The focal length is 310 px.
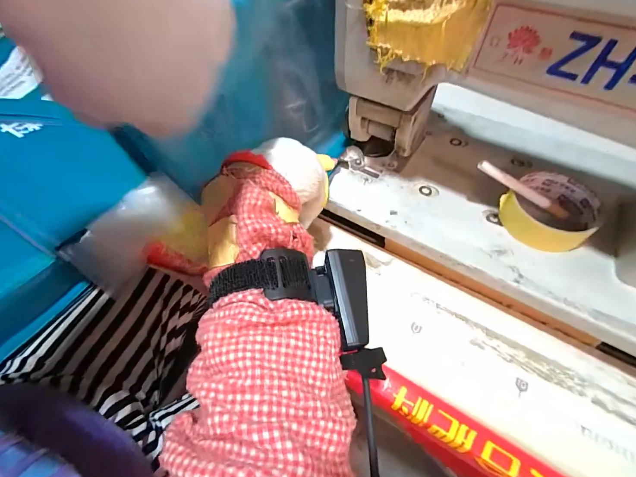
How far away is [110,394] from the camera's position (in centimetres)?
35.4

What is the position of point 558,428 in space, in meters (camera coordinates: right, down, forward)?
(0.203, 0.160, 0.261)

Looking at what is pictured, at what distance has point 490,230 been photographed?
31.4 cm

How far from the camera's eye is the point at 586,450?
25.2 centimetres

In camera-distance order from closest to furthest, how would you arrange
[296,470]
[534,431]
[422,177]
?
[296,470] → [534,431] → [422,177]

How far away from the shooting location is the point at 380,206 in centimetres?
33.5

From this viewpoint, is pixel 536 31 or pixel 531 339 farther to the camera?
pixel 531 339

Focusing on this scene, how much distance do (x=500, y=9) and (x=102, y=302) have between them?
0.54 m

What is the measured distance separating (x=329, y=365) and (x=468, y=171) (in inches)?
12.17

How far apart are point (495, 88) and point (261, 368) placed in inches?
9.93

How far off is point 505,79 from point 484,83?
14 mm

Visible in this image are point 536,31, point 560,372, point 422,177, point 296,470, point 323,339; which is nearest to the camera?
point 296,470

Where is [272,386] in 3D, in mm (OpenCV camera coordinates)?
(-21, 69, 144)

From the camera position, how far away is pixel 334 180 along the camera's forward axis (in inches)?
14.22

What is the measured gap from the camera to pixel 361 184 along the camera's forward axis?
0.36m

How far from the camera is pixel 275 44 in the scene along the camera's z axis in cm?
40.4

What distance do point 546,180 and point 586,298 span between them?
0.13 m

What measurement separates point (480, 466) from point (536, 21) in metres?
0.33

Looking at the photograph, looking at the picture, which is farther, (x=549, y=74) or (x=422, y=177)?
(x=422, y=177)

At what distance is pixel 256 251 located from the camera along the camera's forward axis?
0.19 metres

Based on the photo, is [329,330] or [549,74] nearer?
[329,330]

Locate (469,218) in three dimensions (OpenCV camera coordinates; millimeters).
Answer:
(158, -21, 323)

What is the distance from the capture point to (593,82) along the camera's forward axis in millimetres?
198
